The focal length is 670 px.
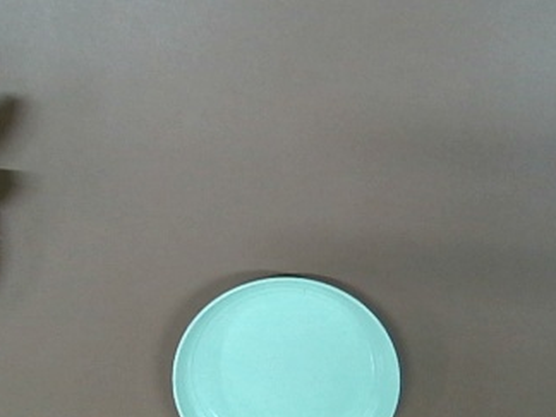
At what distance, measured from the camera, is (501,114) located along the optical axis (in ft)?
1.814

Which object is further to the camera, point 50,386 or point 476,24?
point 50,386

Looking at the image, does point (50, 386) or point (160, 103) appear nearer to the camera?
point (160, 103)

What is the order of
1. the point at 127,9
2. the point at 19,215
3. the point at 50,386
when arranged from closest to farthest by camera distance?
the point at 127,9 < the point at 19,215 < the point at 50,386

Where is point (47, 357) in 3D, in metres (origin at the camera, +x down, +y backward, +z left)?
(0.138, -0.603, 0.214)

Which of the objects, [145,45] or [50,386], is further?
[50,386]

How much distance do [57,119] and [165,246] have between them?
141 millimetres

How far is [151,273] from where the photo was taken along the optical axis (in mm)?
584

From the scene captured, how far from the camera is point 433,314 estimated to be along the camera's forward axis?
23.34 inches

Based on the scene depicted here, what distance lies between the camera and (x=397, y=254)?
0.580m

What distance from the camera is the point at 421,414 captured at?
24.23 inches

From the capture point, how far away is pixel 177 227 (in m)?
0.574

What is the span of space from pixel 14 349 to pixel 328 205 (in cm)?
31.8

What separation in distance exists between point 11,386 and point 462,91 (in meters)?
0.483

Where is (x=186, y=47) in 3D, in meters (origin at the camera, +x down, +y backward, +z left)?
(-0.131, -0.539, 0.075)

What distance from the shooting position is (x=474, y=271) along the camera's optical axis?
58.4cm

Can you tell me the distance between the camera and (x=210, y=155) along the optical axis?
1.837 feet

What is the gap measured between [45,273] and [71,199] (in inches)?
2.89

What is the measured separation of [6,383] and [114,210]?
20.3 centimetres

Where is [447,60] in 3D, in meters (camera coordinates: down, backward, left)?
(-0.118, -0.543, -0.135)

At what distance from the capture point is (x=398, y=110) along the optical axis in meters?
0.552

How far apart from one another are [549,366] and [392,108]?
0.275 meters

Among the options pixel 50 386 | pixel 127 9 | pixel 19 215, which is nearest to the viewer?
pixel 127 9
